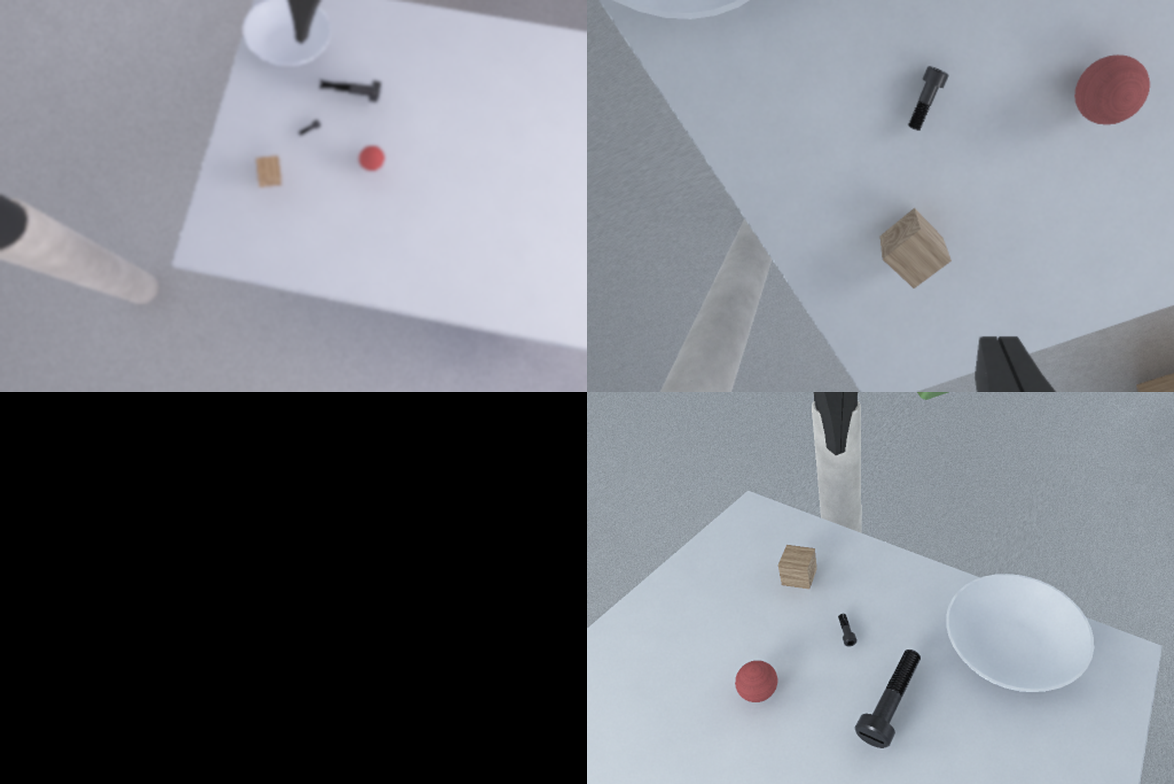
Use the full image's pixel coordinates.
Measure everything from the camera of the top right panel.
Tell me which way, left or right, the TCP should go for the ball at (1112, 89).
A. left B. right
B.
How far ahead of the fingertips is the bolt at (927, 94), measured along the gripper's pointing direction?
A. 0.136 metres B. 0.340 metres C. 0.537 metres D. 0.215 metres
D.
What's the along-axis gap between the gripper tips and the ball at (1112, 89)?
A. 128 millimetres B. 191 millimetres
B.
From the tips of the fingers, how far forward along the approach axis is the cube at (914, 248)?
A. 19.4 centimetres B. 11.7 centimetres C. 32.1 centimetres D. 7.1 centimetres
A.
